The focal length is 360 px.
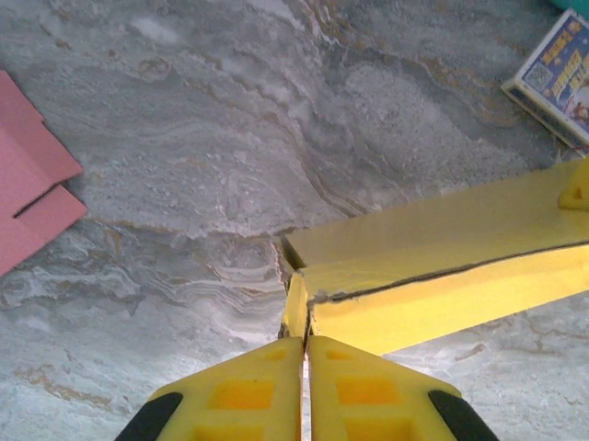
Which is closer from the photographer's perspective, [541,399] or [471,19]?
[471,19]

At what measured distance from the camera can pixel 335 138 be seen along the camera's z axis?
25.4cm

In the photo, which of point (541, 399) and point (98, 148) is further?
point (541, 399)

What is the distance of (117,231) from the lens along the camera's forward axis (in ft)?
0.835

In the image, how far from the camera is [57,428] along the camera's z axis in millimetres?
263

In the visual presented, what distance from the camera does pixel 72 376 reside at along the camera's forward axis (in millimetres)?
261

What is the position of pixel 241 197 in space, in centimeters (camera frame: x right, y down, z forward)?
(-4.0, -1.6, 25.5)

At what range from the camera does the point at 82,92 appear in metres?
0.248

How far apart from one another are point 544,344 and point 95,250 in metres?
0.337

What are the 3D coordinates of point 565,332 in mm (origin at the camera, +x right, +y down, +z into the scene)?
(200, 83, 268)

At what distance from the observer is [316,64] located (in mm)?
250

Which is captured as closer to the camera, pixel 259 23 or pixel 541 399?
pixel 259 23

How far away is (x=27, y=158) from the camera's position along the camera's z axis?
22.6cm

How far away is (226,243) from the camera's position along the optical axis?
25.7 centimetres

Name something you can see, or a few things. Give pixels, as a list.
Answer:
- yellow paper box [442, 275]

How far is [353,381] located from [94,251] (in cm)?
24.3

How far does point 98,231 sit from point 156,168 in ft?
0.202

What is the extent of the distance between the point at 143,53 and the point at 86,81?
44 mm
